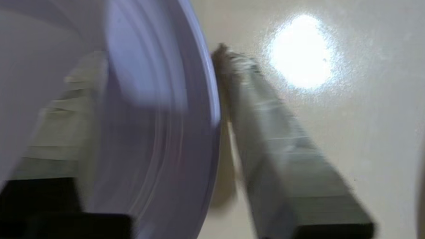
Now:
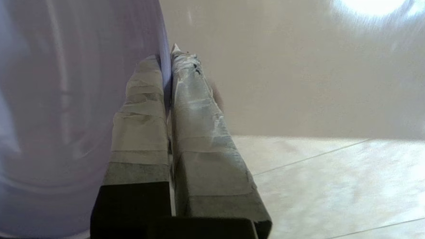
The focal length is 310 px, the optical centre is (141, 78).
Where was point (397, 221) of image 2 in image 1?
out of view
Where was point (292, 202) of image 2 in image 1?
out of view
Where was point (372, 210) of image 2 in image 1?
out of view
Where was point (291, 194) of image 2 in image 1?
out of view
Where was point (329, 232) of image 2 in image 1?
out of view
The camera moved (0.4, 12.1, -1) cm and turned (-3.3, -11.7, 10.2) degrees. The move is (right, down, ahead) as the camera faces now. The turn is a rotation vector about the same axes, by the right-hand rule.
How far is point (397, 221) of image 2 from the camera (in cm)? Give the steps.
Match in image 1: out of view, so can't triangulate
Depth: about 102.6 cm
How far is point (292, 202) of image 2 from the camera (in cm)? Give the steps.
Match in image 1: out of view, so can't triangulate
Depth: about 110.7 cm
